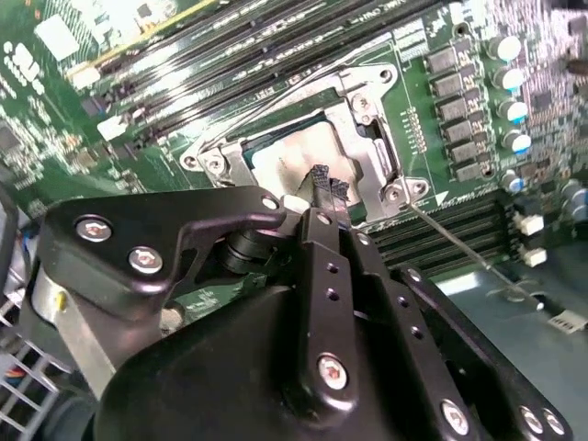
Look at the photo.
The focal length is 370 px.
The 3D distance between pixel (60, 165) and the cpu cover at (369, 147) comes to 14.6 cm.
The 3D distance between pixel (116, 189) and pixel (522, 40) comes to 19.0 cm.
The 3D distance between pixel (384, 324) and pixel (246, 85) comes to 11.0 cm.
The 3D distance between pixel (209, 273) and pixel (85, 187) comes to 11.3 cm.
